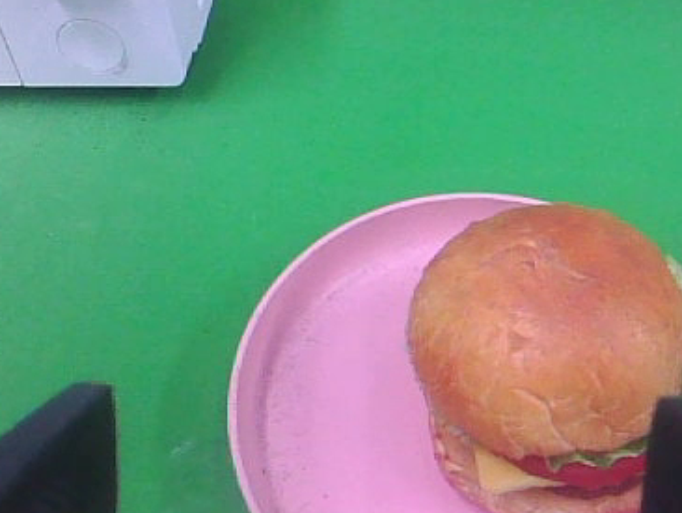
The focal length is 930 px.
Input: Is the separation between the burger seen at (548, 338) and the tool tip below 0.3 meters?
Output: yes
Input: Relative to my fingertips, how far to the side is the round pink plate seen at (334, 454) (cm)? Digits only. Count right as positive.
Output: -1.8
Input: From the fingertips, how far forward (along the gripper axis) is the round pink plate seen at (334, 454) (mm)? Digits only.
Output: 222
